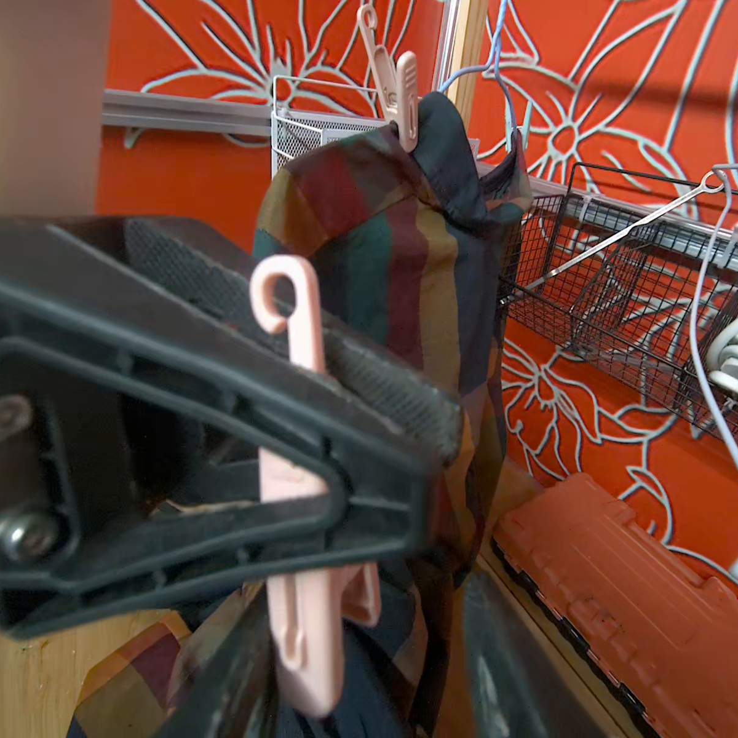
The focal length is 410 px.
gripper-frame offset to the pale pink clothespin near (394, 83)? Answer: right 0.7 cm, up 11.6 cm and forward 23.5 cm
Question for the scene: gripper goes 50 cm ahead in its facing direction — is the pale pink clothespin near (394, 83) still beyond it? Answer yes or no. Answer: no
